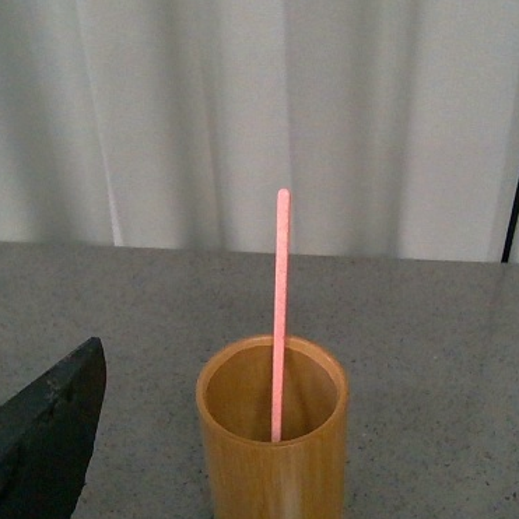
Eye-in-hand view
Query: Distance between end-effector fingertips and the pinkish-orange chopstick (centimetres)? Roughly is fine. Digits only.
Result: 22
